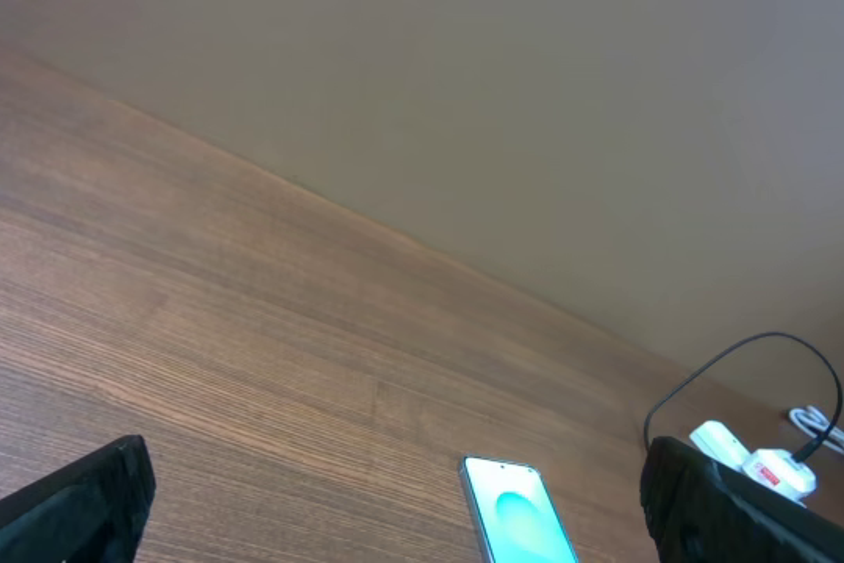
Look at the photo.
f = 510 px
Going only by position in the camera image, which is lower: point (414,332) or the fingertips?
The fingertips are lower in the camera image.

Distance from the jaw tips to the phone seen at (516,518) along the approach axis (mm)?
Something like 160 millimeters.

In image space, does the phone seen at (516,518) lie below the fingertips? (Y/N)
Y.

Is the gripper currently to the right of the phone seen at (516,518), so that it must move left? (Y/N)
N

